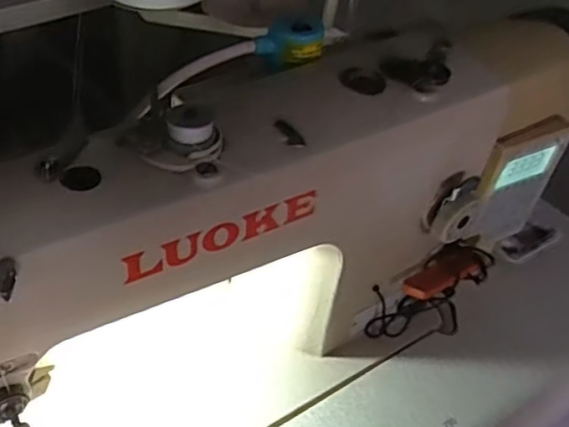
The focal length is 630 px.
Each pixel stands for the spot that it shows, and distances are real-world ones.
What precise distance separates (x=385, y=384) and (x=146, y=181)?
291 millimetres

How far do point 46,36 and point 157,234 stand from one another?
1.84 metres

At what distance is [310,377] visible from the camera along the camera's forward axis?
0.51 m

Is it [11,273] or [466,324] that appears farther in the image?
[466,324]

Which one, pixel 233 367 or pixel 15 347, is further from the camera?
pixel 233 367

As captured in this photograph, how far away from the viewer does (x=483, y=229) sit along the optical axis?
1.801 ft

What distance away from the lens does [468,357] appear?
55.9 centimetres

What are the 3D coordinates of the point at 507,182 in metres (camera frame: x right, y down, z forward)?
(0.172, -0.023, 0.527)

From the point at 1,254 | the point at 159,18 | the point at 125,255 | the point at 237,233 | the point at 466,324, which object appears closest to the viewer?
the point at 1,254

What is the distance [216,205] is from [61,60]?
1.79m

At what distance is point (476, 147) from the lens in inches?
19.06

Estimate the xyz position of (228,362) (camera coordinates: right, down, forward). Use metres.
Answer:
(-0.048, 0.128, 0.532)

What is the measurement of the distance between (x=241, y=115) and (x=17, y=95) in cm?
181.4

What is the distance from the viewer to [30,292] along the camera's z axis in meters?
0.29

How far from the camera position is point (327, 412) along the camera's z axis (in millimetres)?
492

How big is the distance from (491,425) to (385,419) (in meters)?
0.09

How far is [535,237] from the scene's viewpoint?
0.71 metres

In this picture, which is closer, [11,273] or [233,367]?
[11,273]

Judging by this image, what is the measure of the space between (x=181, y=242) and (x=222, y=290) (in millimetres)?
249

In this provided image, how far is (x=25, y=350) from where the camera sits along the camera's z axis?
30.8cm

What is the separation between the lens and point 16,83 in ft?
6.38

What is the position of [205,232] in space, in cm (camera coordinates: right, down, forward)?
(-4.4, 1.0, 34.5)

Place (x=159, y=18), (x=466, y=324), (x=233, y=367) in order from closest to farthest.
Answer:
(x=233, y=367)
(x=466, y=324)
(x=159, y=18)
